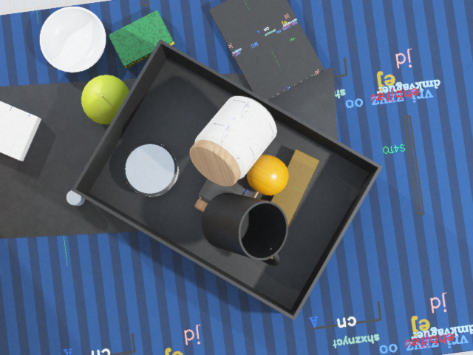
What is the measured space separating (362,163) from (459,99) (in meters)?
0.208

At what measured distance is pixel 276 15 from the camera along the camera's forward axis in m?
1.549

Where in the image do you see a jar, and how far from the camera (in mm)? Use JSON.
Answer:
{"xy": [233, 140], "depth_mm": 1367}

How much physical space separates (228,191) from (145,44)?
27.9cm

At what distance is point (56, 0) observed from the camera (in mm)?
2399

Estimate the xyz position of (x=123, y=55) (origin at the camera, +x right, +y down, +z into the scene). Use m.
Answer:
(-0.180, -0.193, 1.545)

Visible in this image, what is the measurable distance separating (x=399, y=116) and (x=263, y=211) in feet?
0.961

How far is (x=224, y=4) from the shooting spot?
5.089 ft

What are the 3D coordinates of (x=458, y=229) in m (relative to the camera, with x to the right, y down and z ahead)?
(0.352, 0.083, 1.545)

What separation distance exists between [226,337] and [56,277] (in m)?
0.287

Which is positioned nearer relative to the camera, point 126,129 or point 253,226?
point 253,226

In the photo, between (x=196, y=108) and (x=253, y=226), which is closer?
(x=253, y=226)

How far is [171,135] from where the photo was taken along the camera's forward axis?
1.558 m

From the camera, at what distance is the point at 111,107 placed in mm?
1498

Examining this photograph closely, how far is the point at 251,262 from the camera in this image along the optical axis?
5.067 feet

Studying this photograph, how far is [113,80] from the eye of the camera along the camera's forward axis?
150.9 cm

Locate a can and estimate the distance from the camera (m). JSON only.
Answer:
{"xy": [151, 169], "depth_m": 1.520}

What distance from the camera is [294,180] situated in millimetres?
1513
